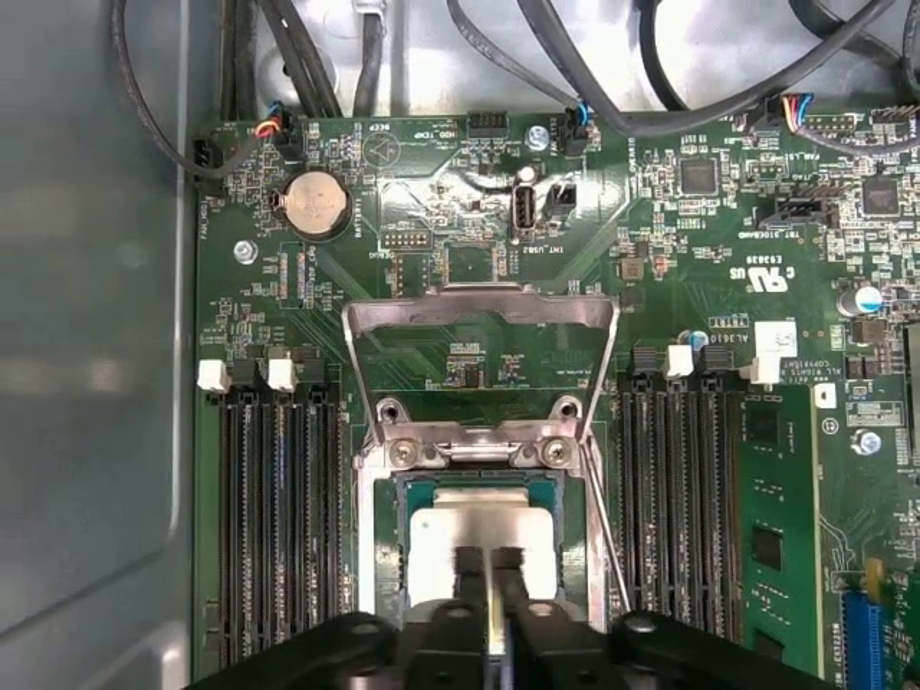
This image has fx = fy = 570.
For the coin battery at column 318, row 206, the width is 2.3 centimeters.
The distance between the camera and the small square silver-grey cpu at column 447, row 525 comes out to 16.9 centimeters.
